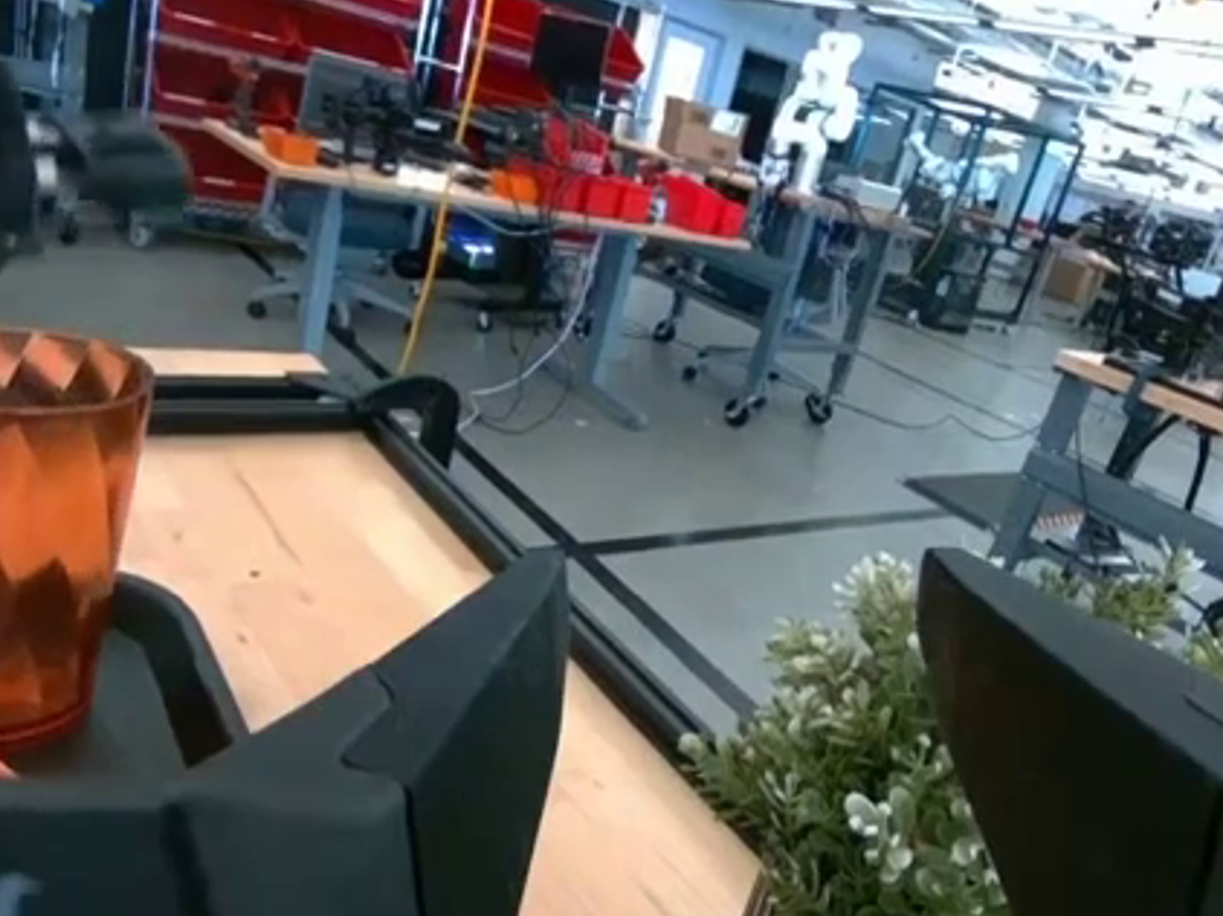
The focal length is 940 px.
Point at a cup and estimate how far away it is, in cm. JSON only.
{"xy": [13, 453], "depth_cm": 33.5}
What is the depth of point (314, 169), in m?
2.479
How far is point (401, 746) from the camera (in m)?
0.062
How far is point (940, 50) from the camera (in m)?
4.880
